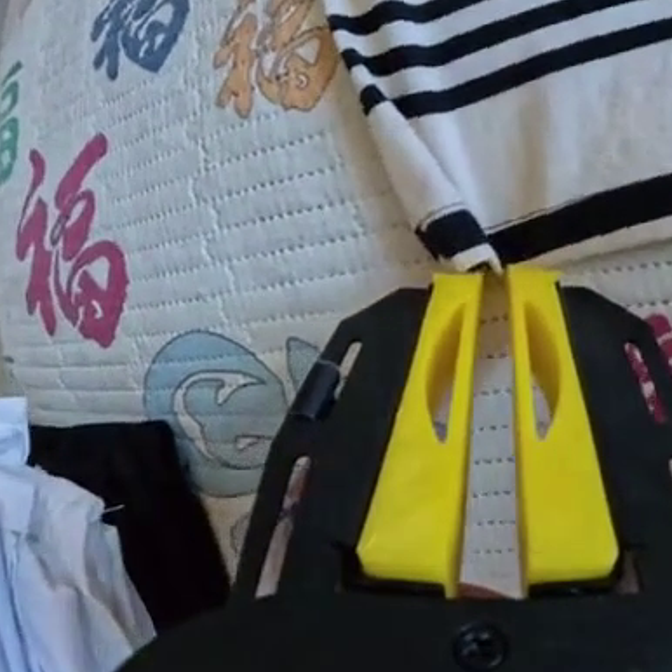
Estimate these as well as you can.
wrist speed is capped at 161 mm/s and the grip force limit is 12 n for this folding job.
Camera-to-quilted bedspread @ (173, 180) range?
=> 22.0 centimeters
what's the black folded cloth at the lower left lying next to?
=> it's next to a light blue piece of fabric, on top of the quilted cover.
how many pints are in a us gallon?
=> 8 pints
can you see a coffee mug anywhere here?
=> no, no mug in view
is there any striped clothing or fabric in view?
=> yes, there's a white piece with black stripes near the top right.
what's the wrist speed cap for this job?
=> 161 mm/s
